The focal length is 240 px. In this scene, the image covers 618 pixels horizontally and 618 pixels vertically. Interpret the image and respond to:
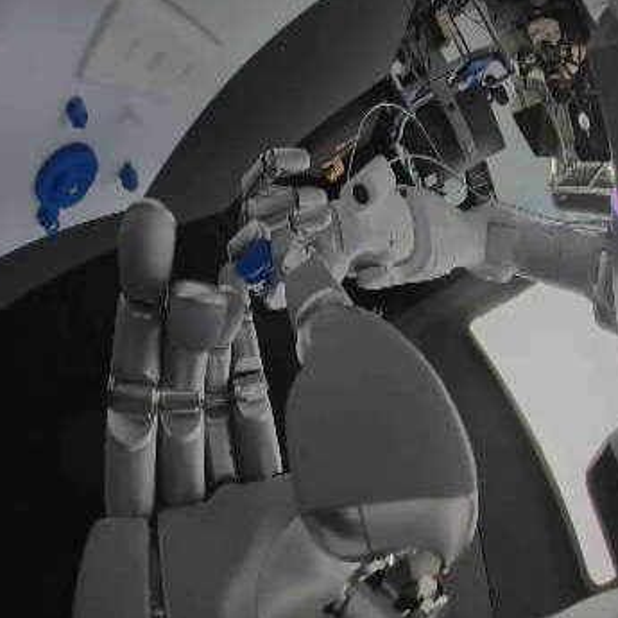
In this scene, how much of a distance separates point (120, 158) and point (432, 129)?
1390mm

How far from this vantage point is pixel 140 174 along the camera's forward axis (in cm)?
24.0

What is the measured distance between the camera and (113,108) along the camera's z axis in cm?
13.3

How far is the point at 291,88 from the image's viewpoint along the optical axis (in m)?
0.341

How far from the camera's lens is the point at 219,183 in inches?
19.94

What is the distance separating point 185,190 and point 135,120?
9.79 inches

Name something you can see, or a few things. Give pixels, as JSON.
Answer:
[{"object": "board", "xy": [128, 17]}]

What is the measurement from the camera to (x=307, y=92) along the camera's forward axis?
15.22 inches

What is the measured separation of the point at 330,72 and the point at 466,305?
2.713 metres

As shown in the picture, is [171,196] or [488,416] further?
[488,416]

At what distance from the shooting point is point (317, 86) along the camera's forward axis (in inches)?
15.31

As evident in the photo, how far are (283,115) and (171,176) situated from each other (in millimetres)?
236

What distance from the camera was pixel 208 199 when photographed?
0.543 meters

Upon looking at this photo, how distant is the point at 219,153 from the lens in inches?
14.91

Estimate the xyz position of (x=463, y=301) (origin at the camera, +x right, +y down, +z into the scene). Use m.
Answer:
(1.775, -0.099, 2.502)

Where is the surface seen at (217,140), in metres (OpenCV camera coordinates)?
(-0.138, -0.218, 0.335)

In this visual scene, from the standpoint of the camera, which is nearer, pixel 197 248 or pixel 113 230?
pixel 113 230

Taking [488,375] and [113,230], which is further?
[488,375]
